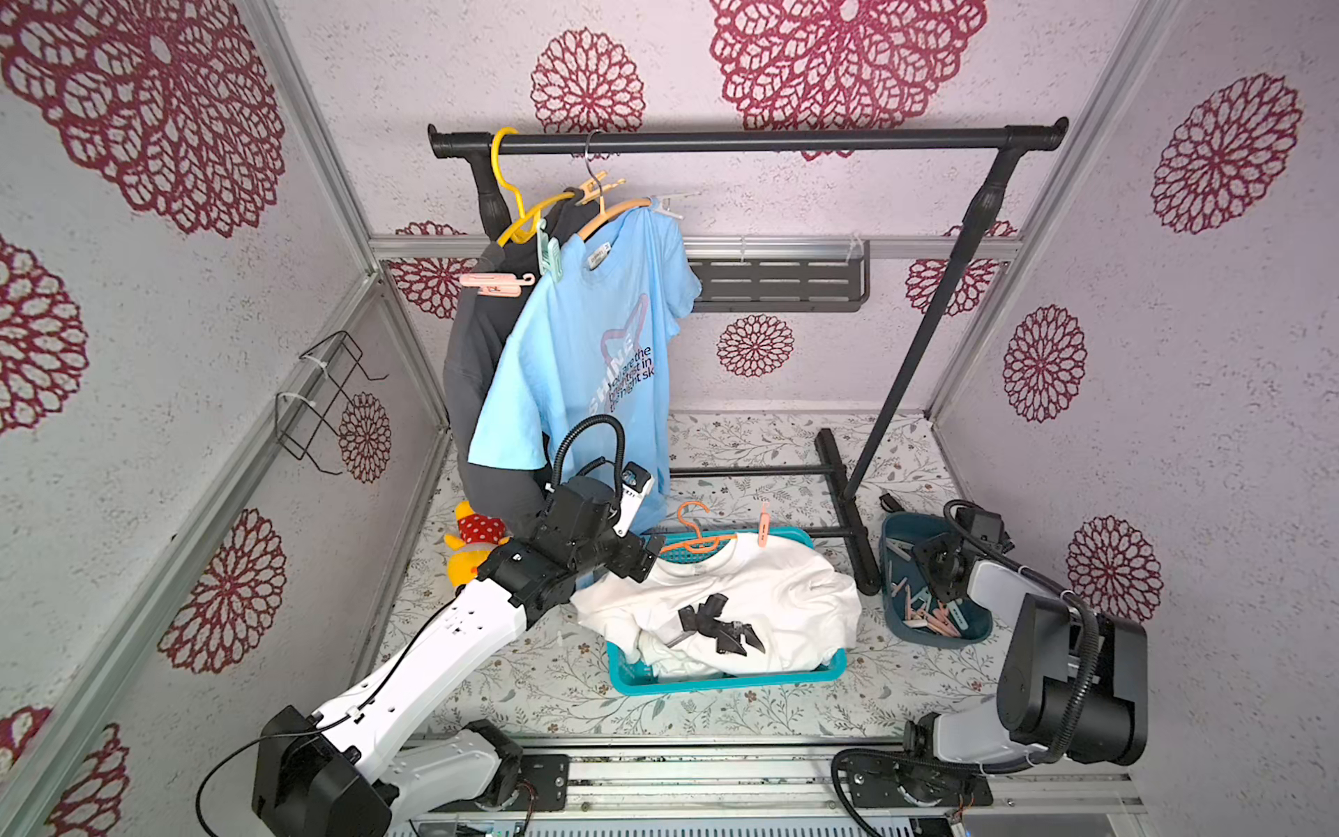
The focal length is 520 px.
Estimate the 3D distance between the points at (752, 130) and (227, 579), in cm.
98.2
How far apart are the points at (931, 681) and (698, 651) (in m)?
0.393
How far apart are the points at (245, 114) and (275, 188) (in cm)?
8.9
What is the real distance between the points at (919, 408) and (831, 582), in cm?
65.2
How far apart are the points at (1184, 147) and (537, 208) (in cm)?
84.1
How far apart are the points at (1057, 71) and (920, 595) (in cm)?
83.7
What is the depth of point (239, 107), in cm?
68.0
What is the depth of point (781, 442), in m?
1.189
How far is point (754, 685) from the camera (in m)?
0.834
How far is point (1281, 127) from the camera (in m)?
0.571
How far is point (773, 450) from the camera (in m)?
1.168
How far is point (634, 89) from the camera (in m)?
0.774
